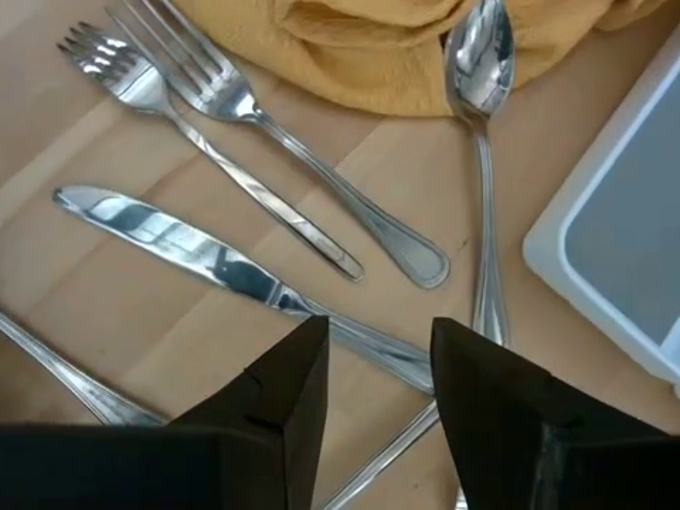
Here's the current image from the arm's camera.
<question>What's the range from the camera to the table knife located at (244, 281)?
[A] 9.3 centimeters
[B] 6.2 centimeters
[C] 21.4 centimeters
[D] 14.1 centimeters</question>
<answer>C</answer>
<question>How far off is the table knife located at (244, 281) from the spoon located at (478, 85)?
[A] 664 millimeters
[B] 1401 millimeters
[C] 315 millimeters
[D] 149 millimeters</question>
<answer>D</answer>
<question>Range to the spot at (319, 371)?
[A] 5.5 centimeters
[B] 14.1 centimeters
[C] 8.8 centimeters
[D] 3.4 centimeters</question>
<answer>C</answer>
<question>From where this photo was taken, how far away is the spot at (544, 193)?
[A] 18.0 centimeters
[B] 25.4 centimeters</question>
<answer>B</answer>
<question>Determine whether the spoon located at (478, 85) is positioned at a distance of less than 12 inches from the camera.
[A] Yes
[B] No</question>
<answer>A</answer>
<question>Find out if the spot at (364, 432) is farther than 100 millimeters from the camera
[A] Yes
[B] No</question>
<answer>A</answer>
